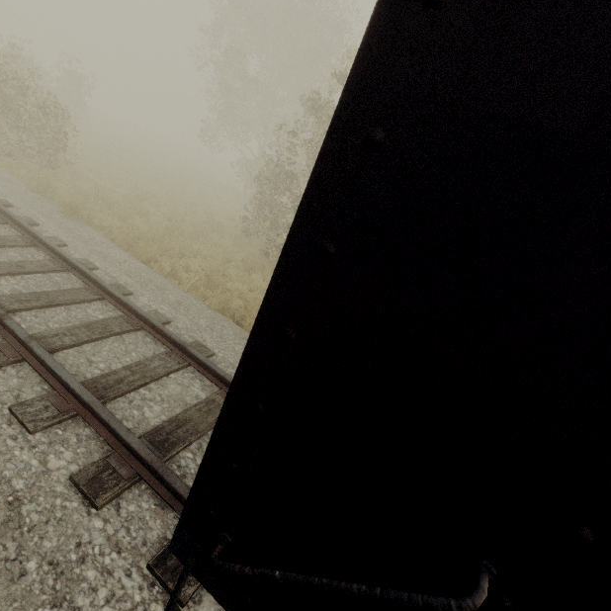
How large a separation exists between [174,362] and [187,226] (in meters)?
8.77

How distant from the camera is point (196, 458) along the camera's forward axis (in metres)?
3.44

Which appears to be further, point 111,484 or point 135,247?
point 135,247

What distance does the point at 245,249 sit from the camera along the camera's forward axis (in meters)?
12.5

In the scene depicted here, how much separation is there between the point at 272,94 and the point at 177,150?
2290 cm

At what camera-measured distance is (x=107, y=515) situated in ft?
8.74

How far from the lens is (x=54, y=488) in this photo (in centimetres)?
268

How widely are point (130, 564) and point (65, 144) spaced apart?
48.0 ft

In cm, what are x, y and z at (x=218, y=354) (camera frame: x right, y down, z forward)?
(-146, 81, 526)

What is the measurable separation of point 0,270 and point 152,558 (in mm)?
4966

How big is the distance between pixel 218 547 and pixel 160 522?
6.05ft

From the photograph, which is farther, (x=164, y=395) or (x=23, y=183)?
(x=23, y=183)

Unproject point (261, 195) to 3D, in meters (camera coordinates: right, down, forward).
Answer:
(-1.95, -4.75, 13.62)

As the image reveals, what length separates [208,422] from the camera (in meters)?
3.86

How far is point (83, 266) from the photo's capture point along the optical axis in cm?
560

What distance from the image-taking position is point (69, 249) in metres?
6.43

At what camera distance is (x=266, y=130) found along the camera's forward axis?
2392 cm

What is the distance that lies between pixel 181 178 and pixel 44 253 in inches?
710

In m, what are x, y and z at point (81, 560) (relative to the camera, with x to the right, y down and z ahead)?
(-1.69, 1.91, 2.36)

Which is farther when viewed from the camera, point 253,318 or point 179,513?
point 253,318

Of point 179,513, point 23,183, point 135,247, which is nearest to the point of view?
point 179,513

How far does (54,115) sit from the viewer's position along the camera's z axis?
12.5 metres

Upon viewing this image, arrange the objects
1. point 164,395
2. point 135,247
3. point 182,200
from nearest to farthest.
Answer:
1. point 164,395
2. point 135,247
3. point 182,200
